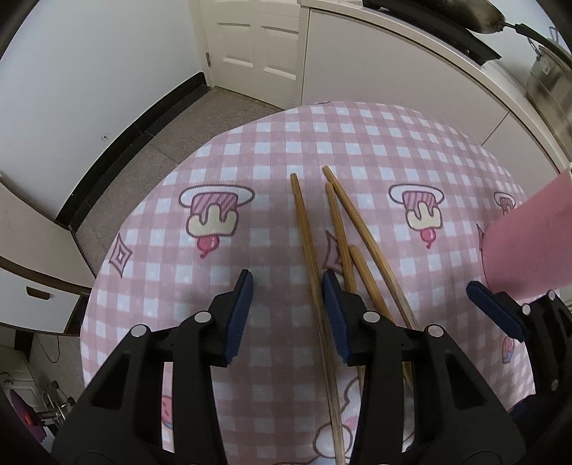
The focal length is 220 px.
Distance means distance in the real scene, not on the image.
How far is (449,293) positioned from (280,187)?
5.69 inches

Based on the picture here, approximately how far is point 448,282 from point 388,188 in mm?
84

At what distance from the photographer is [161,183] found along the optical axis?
15.0 centimetres

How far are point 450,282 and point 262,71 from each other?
1.256m

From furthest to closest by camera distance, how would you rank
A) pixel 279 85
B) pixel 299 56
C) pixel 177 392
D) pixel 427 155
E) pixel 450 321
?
pixel 279 85 > pixel 299 56 > pixel 427 155 > pixel 450 321 > pixel 177 392

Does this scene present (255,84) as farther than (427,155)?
Yes

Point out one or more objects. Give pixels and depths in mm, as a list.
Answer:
- table [272, 150]: 162 mm

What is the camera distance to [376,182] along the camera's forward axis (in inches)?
6.02

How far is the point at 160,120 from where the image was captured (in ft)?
3.738

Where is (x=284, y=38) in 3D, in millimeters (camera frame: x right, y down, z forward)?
(-13, -831, 756)

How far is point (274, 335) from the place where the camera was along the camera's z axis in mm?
112

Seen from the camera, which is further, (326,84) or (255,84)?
(255,84)

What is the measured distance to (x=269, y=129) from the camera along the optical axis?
0.563ft

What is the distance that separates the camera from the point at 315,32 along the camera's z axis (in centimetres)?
28.7

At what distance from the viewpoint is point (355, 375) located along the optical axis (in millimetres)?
102

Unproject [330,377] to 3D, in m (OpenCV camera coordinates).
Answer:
(0.024, 0.090, 0.101)

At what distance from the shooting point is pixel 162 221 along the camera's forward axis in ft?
0.449

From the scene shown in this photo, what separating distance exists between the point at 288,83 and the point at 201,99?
0.627 metres
